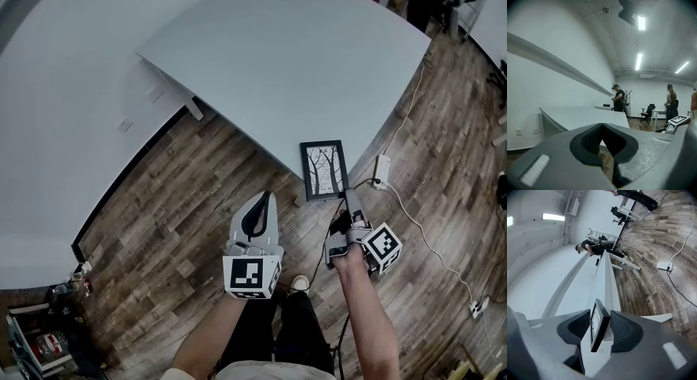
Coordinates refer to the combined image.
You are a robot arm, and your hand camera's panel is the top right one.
[INFO] the surface at (619, 121) distance from the office chair at pixel (647, 111): 3.36 m
[INFO] dist the surface at (598, 81) to the surface at (629, 100): 2.70 m
[INFO] measured depth of the office chair at pixel (647, 111): 2.67 m
